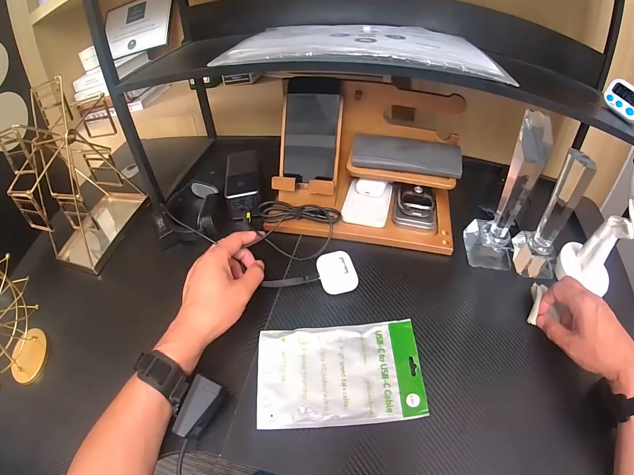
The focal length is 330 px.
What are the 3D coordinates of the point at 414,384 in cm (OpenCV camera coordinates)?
(10.2, 15.1, 30.3)

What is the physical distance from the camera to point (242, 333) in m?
0.362

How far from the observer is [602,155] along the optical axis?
519mm

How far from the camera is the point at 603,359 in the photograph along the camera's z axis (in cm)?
22.6

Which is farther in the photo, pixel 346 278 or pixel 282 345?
pixel 346 278

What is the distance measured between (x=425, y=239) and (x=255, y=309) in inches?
9.62

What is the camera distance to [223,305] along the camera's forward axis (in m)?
0.333

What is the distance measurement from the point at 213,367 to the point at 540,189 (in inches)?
23.63

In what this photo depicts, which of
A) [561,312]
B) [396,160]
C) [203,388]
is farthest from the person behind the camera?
[396,160]

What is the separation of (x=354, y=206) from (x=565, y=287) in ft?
1.003

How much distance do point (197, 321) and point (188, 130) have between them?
1.807 feet

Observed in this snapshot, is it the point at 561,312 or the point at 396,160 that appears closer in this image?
the point at 561,312

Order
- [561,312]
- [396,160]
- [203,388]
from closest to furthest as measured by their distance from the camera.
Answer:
[203,388] < [561,312] < [396,160]

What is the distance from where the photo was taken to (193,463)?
2.653ft

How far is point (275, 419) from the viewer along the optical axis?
0.922ft

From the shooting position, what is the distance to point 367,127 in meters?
0.466

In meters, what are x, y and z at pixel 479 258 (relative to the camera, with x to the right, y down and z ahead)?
(0.227, 0.024, 0.416)

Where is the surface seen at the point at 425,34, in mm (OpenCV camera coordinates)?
(146, -291, 375)

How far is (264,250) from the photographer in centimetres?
43.9

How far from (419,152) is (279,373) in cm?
34.3

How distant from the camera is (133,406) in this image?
0.791 feet

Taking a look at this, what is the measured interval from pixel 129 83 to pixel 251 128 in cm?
41.7
